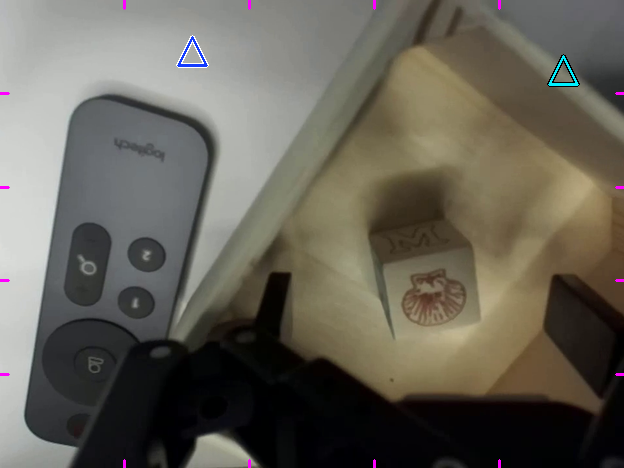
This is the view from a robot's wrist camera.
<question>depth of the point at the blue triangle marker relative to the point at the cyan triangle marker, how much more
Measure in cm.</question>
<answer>Approx. 5.1 cm</answer>
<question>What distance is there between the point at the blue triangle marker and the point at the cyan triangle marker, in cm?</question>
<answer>Approx. 11.0 cm</answer>
